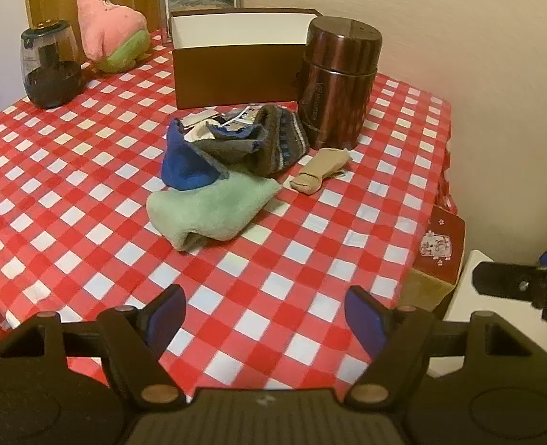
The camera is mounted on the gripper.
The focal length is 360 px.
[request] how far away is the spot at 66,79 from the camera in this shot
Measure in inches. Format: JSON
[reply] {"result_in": 22.1}
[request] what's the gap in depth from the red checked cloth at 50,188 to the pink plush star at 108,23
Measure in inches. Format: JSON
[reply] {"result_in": 6.1}
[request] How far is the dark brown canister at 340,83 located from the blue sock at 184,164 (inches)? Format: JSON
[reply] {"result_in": 9.4}
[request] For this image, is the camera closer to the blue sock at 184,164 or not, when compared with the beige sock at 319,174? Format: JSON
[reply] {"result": true}
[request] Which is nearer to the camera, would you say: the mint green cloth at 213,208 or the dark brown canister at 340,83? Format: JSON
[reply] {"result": "mint green cloth"}
